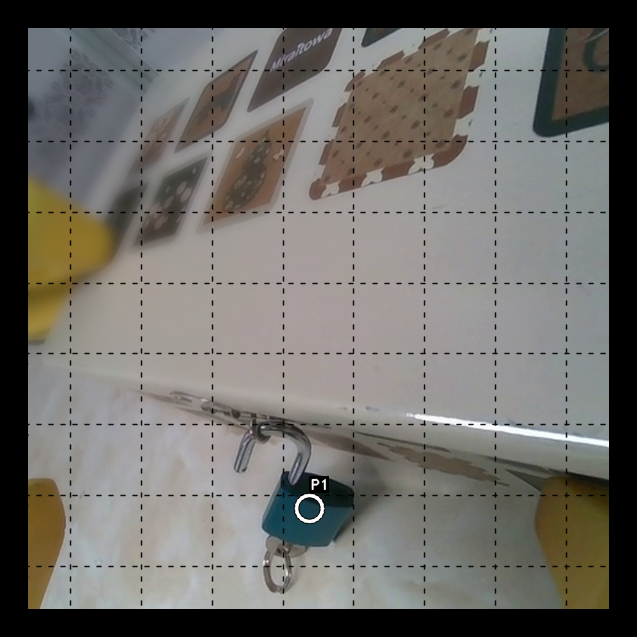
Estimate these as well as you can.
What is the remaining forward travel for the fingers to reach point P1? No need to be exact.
4 cm ahead.

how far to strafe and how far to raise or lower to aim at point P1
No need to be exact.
Move 0 cm to the right and 4 cm down.

